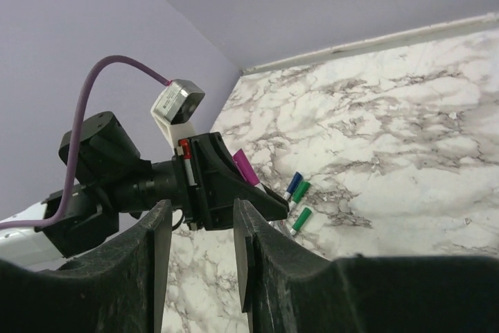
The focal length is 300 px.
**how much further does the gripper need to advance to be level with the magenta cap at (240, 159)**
138 millimetres

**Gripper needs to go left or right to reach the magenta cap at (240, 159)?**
right

